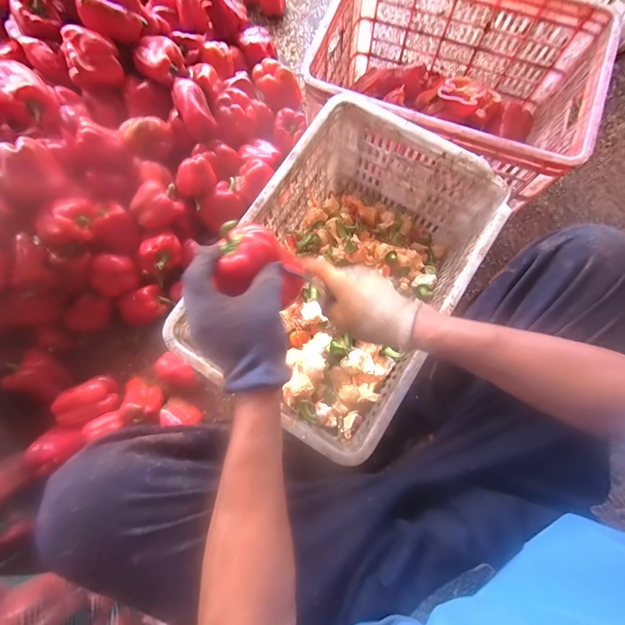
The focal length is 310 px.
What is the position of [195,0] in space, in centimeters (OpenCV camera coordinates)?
(-27.2, -72.9, 71.7)

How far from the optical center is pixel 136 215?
2.077 ft

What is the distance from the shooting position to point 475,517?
347mm

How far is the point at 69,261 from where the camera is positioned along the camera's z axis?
60.6 centimetres

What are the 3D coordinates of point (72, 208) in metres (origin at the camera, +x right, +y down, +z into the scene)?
(-0.449, -0.195, 0.572)

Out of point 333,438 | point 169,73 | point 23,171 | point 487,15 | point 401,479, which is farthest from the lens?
point 169,73

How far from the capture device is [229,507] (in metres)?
0.273

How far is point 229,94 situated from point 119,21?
0.232m

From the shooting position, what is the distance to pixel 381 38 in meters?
0.701

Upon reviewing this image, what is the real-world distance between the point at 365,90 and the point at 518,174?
1.367 feet

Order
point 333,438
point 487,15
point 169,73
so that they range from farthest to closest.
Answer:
1. point 169,73
2. point 487,15
3. point 333,438

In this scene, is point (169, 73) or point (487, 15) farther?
point (169, 73)

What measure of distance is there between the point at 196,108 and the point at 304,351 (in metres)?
0.588

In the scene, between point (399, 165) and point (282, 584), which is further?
point (399, 165)

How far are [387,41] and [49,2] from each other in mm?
713

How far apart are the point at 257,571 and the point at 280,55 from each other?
112.7cm

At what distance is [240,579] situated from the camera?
255 millimetres

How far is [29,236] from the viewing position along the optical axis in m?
0.574

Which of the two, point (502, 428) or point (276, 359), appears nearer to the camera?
point (276, 359)

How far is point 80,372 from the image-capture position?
29.49 inches

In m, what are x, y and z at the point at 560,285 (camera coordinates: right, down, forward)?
(0.607, -0.065, 0.751)

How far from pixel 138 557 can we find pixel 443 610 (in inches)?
10.35

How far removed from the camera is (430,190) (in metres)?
0.618
